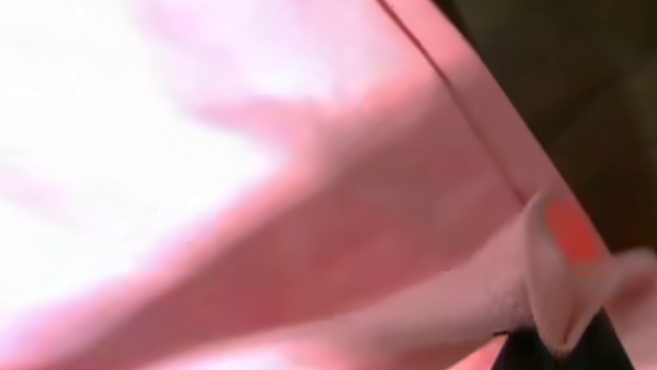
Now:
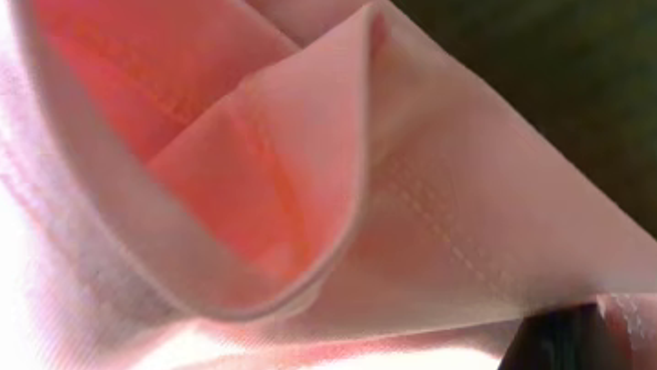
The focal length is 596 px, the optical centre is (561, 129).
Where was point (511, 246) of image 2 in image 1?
out of view
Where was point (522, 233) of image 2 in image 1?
out of view
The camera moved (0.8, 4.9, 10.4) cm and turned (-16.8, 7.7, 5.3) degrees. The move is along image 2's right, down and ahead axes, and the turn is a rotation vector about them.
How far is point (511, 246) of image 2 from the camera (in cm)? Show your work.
Same point in image 1: out of view, so can't triangulate
Estimated depth ≈ 8.8 cm
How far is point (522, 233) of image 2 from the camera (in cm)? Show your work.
Same point in image 1: out of view, so can't triangulate
Estimated depth ≈ 8.8 cm
